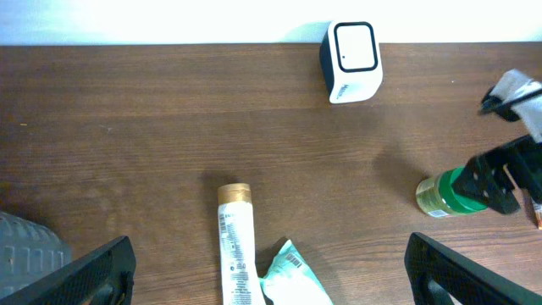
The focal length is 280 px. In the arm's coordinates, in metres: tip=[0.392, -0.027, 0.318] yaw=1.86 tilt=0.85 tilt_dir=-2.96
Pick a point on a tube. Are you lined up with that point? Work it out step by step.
Tube: pixel (241, 291)
Where the gripper would land if lowered vertically: (246, 260)
Gap right in the picture: about -0.004 m
Gap up in the picture: about -0.037 m
Picture right, in the arm's axes = (cos(yaw), sin(yaw)) = (cos(1.86), sin(1.86)) = (-0.285, 0.958)
Picture up, in the arm's axes = (-sin(yaw), cos(yaw)) = (-0.958, -0.285)
Move = gap right * picture right + gap up * picture up = -0.004 * (-0.285, 0.958) + (-0.037) * (-0.958, -0.285) = (0.037, 0.007) m
Goal = tip + move = (0.392, -0.027) + (0.037, 0.007) = (0.429, -0.020) m
Length of the move = sqrt(0.037^2 + 0.007^2) = 0.038 m
Lined up (within 0.02 m)? 0.038 >= 0.02, so no
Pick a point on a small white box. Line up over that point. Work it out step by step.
Small white box: pixel (351, 62)
Where the gripper would land if lowered vertically: (246, 260)
Gap right in the picture: about 0.161 m
Gap up in the picture: about 0.308 m
Picture right, in the arm's axes = (cos(yaw), sin(yaw)) = (cos(1.86), sin(1.86)) = (-0.285, 0.958)
Picture up, in the arm's axes = (-sin(yaw), cos(yaw)) = (-0.958, -0.285)
Move = gap right * picture right + gap up * picture up = 0.161 * (-0.285, 0.958) + 0.308 * (-0.958, -0.285) = (-0.341, 0.066) m
Goal = tip + move = (0.392, -0.027) + (-0.341, 0.066) = (0.051, 0.039) m
Length of the move = sqrt((-0.341)^2 + 0.066^2) = 0.347 m
Lined up before moving (within 0.02 m)? 0.347 >= 0.02, so no
